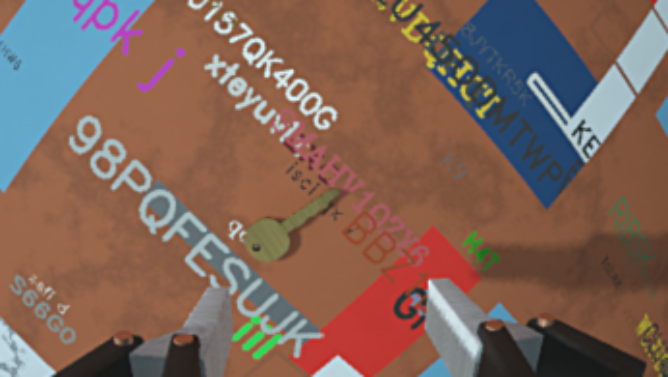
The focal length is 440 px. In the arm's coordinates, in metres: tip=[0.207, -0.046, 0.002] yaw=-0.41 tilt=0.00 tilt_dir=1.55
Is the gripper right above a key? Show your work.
Key: at (278, 231)
Where the gripper would land: (318, 242)
Offset right in the picture ≈ -0.018 m
Offset up in the picture ≈ 0.007 m
Picture right, in the arm's axes = (cos(yaw), sin(yaw)) = (cos(-0.41), sin(-0.41)) = (0.917, -0.399)
Picture up, in the arm's axes = (-sin(yaw), cos(yaw)) = (0.399, 0.917)
Move = offset right · picture right + offset up · picture up = -0.018 · (0.917, -0.399) + 0.007 · (0.399, 0.917) = (-0.014, 0.014) m
Goal = tip + move = (0.207, -0.046) + (-0.014, 0.014) = (0.193, -0.032) m
Length of the move = √((-0.014)² + 0.014²) = 0.01980 m
Lined up (within 0.02 m)? 0.01980 < 0.02, so yes
